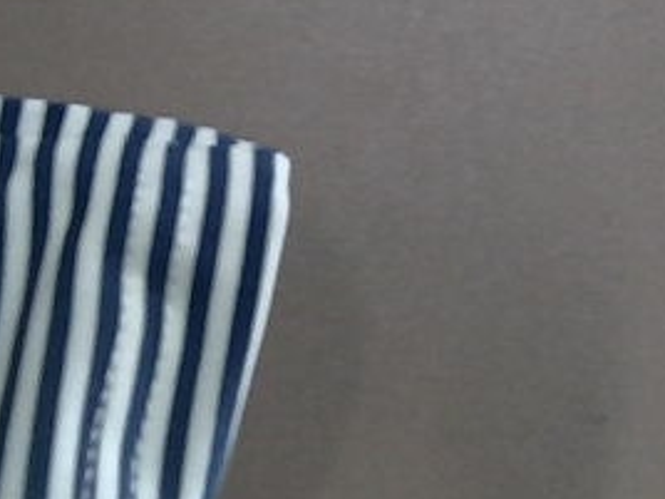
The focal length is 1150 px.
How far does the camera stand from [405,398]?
18.3 centimetres

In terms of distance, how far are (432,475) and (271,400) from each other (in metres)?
0.029

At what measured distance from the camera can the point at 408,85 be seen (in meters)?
0.186

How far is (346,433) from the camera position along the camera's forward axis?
180mm

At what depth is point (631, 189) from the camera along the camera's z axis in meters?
0.199

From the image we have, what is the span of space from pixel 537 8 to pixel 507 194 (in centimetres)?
3.2

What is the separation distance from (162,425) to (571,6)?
9.8cm

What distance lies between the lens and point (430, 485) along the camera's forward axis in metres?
0.184

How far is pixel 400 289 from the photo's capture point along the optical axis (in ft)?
0.603

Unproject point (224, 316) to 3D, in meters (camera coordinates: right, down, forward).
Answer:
(-0.016, 0.010, 0.175)

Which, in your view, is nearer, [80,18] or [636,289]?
[80,18]

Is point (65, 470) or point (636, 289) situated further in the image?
point (636, 289)

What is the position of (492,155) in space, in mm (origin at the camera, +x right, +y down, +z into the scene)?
(26, -16, 190)

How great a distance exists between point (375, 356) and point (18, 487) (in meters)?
0.058

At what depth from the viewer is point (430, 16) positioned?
0.188 m

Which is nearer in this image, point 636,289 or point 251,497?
point 251,497

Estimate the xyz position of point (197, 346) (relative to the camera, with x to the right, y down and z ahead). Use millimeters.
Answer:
(-20, 15, 173)

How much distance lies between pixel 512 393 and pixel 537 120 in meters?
0.045

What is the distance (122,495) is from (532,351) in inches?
2.76

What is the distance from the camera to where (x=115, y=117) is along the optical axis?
0.565ft

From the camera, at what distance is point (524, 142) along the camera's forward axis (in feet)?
0.631
